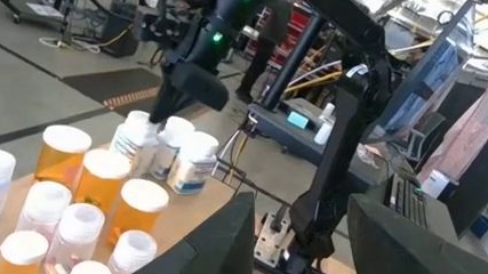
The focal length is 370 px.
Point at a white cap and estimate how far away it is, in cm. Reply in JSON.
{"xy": [23, 248], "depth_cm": 24.7}
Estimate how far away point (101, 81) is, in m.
3.34
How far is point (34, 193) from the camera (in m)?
0.31
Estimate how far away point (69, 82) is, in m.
3.03
